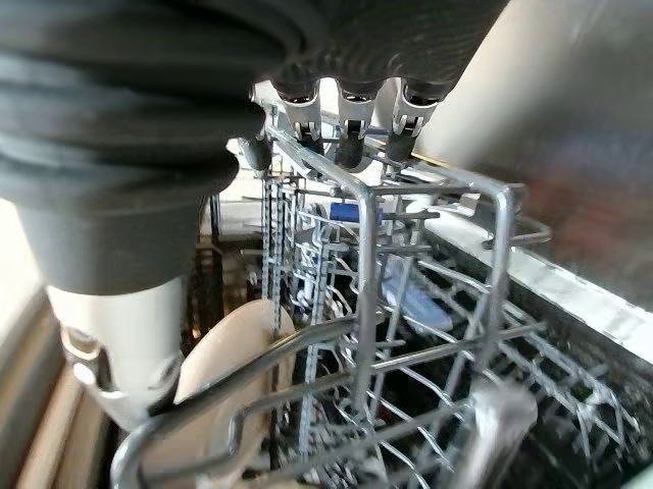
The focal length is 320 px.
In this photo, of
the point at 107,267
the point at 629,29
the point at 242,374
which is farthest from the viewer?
the point at 629,29

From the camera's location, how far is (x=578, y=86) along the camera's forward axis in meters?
0.185

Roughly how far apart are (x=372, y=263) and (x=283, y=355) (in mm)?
44

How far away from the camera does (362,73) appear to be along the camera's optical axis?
3.09 inches

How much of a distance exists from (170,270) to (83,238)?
17mm

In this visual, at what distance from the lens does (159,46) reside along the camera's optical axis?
44 mm

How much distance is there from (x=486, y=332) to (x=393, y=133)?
98 millimetres

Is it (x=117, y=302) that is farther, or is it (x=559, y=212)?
(x=559, y=212)

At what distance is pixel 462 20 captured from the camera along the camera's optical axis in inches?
2.66

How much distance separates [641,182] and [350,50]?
0.192 metres

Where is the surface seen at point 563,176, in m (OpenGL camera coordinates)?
(0.159, 0.052, -0.203)

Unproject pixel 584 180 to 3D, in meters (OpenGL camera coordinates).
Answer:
(0.163, 0.048, -0.193)

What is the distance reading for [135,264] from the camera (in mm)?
65

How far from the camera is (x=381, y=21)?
0.064m

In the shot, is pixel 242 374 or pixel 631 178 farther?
pixel 631 178

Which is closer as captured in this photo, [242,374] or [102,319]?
[102,319]

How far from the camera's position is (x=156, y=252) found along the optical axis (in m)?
0.066

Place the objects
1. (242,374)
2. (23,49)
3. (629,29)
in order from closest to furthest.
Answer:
1. (23,49)
2. (242,374)
3. (629,29)

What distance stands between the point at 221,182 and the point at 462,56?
0.068m

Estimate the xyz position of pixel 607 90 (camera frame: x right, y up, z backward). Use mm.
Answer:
(161, 92, -172)

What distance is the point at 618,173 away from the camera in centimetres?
17.6

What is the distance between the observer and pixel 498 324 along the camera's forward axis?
0.403 feet
